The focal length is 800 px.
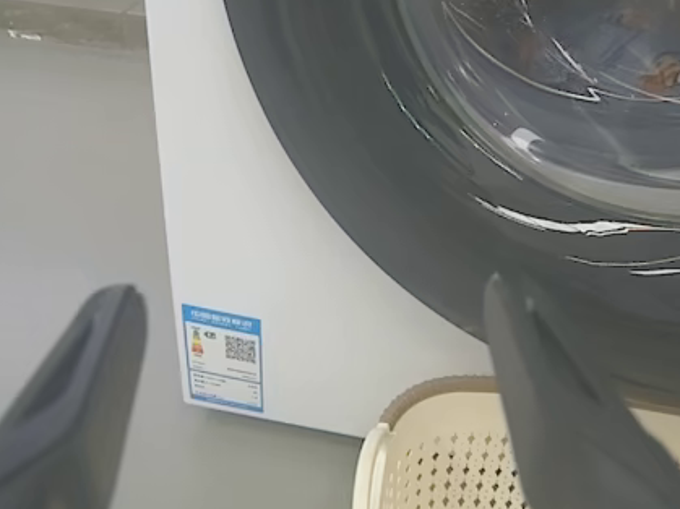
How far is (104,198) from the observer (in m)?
0.99

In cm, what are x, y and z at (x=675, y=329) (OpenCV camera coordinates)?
(20.8, 4.7, 49.4)

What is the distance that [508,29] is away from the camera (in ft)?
1.57

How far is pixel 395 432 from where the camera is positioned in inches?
21.41

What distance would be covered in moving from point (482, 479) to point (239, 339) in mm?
217

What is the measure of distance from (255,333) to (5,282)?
0.36 metres

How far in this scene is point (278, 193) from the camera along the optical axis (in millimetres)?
556

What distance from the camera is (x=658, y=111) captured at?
0.48m

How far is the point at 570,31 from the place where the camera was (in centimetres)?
47.5

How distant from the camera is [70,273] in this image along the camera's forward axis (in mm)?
868

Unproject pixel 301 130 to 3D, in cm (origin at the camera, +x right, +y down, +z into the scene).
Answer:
(-2.4, -7.8, 49.4)

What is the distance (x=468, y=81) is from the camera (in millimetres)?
494

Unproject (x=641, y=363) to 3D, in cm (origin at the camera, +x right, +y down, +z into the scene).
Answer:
(19.1, 6.9, 50.6)

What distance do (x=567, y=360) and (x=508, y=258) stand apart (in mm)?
419

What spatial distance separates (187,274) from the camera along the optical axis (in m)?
0.62

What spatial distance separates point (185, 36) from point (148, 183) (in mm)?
544

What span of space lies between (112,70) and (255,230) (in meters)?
0.81
